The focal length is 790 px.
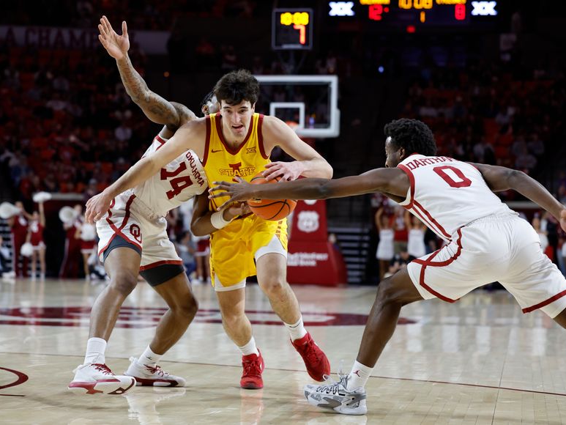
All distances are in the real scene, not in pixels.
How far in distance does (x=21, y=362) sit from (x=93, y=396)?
1.24 metres

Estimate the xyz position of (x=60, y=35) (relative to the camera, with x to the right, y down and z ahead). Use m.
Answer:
(-6.19, -4.91, 22.03)

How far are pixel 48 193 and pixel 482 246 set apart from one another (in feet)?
44.4

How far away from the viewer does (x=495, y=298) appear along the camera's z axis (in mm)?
12769

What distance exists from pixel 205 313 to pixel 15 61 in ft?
47.7

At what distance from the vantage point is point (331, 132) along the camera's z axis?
44.4ft

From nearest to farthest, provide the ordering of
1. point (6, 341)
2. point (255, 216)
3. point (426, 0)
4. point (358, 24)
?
point (255, 216), point (6, 341), point (426, 0), point (358, 24)

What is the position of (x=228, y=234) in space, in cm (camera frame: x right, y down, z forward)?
(-34, 14, 497)

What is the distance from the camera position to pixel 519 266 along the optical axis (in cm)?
398

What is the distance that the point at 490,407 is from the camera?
437cm

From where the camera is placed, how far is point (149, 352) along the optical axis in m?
5.04

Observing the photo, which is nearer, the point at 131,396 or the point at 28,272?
the point at 131,396

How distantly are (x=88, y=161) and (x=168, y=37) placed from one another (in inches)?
210

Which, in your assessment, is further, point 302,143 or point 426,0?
point 426,0

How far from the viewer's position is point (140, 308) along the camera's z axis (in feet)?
32.4

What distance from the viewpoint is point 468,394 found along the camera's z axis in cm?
475

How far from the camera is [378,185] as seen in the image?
3996 mm

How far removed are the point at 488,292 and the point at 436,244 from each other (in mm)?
1399

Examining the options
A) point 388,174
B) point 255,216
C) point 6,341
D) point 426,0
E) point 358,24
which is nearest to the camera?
point 388,174

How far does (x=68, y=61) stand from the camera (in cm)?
2154

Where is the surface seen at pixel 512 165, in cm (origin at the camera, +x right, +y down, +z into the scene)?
(513, -105, 1772)

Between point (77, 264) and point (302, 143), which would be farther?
point (77, 264)

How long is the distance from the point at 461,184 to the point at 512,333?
439cm
